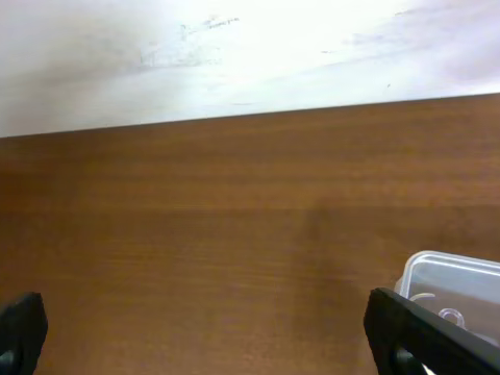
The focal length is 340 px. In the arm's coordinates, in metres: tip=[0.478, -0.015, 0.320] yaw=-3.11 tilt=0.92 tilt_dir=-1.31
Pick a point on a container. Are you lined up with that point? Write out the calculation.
Container: at (479, 292)
Going straight down, the gripper lands at: (286, 336)
Error right in the image ~ 0.193 m
Error up in the image ~ 0.041 m
Image right, in the arm's axes = (cos(yaw), sin(yaw)) = (cos(-3.11), sin(-3.11)) = (-1.000, -0.032)
Image up, in the arm's axes = (-sin(yaw), cos(yaw)) = (0.032, -1.000)
Move = error right * image right + error up * image up = 0.193 * (-1.000, -0.032) + 0.041 * (0.032, -1.000) = (-0.192, -0.047) m
New position = tip + move = (0.478, -0.015) + (-0.192, -0.047) = (0.286, -0.062) m
Length of the move = sqrt((-0.192)**2 + (-0.047)**2) = 0.198 m
Lined up (within 0.02 m)? 0.198 >= 0.02, so no
